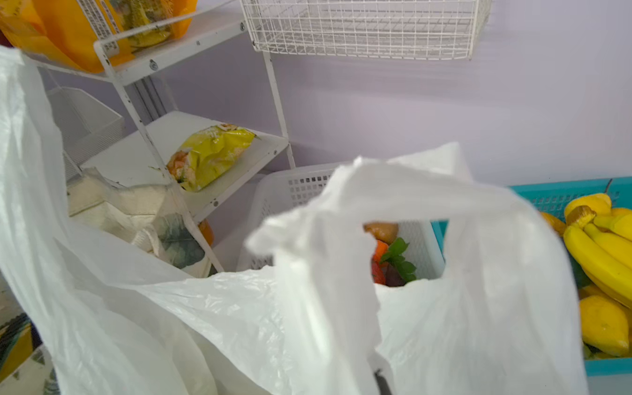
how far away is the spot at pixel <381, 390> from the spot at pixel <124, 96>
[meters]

Around 0.347 meters.

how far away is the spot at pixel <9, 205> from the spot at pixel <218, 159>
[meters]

Around 0.316 meters.

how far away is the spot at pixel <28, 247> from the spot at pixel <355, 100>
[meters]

Around 0.514 meters.

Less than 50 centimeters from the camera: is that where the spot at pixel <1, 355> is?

Yes.

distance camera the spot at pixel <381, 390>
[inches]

Around 3.1 inches.

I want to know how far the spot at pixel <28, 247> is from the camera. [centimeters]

Around 14.3 centimeters.

